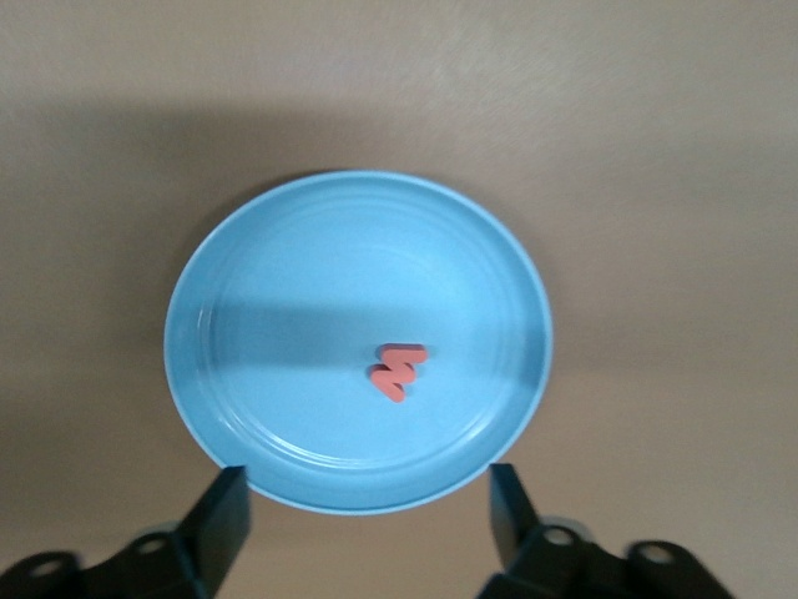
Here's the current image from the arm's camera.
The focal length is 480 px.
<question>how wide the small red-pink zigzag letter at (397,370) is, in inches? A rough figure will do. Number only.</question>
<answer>1</answer>
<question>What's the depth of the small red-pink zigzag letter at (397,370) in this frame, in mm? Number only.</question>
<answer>264</answer>
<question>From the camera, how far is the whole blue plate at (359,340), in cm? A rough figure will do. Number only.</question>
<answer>26</answer>
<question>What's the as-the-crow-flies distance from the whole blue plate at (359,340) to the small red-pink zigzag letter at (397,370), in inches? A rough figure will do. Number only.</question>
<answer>1</answer>
